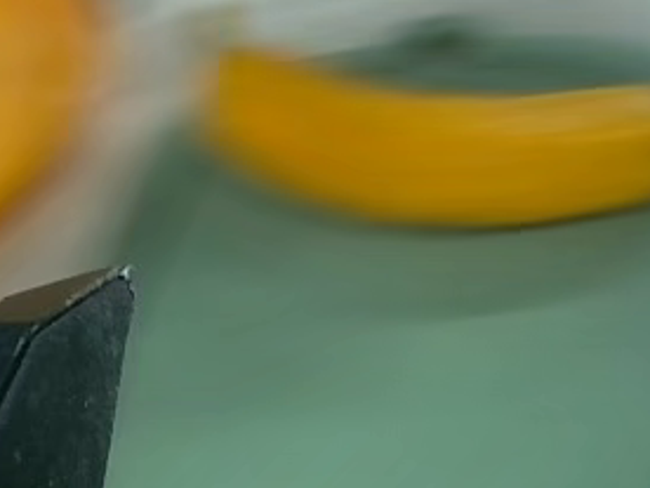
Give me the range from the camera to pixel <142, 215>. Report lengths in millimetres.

293 millimetres

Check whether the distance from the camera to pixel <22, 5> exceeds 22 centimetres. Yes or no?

yes

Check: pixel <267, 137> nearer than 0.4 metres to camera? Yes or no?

yes

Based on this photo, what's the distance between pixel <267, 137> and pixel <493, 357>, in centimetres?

9.1 centimetres

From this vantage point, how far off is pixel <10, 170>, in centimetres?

29.4 centimetres

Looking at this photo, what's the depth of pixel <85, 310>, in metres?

0.087 metres

